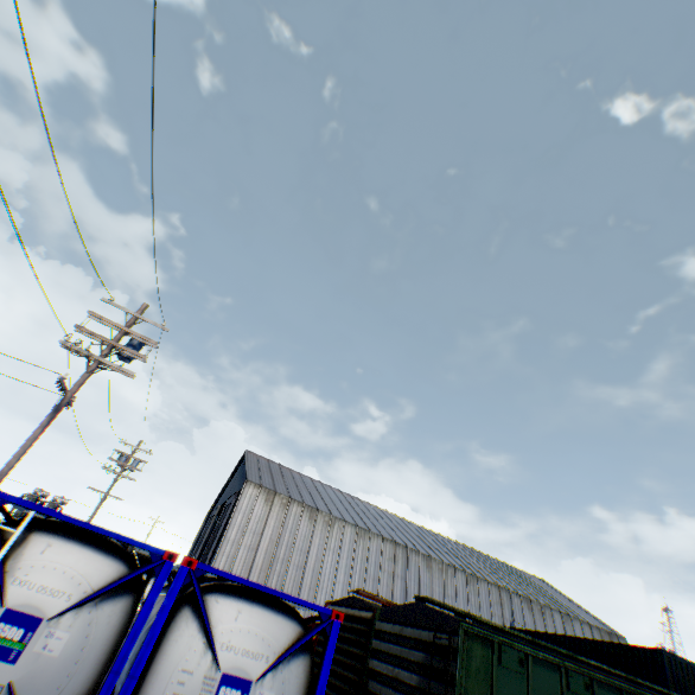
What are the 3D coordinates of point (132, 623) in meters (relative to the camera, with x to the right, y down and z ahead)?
(-3.16, 4.09, 5.67)

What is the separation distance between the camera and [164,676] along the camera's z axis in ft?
18.2

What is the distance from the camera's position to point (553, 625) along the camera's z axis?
40.1 meters

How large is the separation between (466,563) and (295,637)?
43.3 meters

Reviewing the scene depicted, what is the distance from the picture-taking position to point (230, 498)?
128 ft

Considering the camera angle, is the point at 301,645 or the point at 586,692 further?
the point at 586,692

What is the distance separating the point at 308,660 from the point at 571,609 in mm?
53923

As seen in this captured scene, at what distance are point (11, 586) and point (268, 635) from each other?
3.73 meters

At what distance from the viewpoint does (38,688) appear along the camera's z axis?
16.3ft

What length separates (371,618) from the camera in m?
9.84

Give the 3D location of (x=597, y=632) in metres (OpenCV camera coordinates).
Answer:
(27.99, 32.24, 42.33)

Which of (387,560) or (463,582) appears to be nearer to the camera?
(387,560)

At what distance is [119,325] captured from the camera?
12.9 m

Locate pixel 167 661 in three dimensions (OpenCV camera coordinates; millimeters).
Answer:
(-2631, 4639, 5651)

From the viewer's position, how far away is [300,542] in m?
33.0

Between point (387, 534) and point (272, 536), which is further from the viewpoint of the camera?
point (387, 534)

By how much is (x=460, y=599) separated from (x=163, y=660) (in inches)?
1559

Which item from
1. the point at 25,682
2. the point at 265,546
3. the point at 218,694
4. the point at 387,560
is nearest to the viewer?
the point at 25,682

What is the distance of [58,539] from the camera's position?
19.0 feet

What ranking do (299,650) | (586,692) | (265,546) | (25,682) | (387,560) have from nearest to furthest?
(25,682) → (299,650) → (586,692) → (265,546) → (387,560)

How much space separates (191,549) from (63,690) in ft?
174

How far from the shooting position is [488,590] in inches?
1536

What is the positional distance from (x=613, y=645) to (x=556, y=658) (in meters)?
15.9
